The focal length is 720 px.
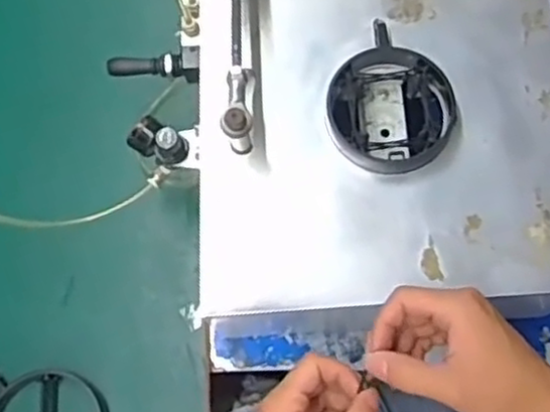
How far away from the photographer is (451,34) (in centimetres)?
58.3

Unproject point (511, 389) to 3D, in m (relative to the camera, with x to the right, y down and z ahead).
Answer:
(0.146, 0.112, 0.446)

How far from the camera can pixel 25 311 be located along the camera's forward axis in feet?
2.227

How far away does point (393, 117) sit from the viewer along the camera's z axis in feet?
2.004

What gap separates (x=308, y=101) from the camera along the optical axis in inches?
22.82

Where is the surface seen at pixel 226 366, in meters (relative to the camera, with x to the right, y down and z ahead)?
(-0.043, 0.146, 0.686)

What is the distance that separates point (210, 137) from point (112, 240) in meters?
0.171

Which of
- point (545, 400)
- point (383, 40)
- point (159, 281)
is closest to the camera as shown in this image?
point (545, 400)

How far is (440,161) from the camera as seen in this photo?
557mm

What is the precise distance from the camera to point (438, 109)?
0.576 meters

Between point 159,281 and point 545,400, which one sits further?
point 159,281

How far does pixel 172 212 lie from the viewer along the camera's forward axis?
0.690 metres

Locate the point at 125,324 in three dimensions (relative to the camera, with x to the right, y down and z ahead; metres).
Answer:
(-0.134, 0.107, 0.679)

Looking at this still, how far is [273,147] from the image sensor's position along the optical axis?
0.573 meters

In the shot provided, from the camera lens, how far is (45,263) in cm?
68.9

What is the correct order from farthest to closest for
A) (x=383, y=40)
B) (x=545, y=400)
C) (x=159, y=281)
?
1. (x=159, y=281)
2. (x=383, y=40)
3. (x=545, y=400)

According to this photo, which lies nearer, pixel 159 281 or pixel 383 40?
pixel 383 40

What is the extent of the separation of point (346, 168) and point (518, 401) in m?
0.212

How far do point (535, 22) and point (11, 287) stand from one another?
1.708ft

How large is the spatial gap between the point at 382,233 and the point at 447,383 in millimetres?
130

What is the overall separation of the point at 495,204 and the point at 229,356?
289 mm
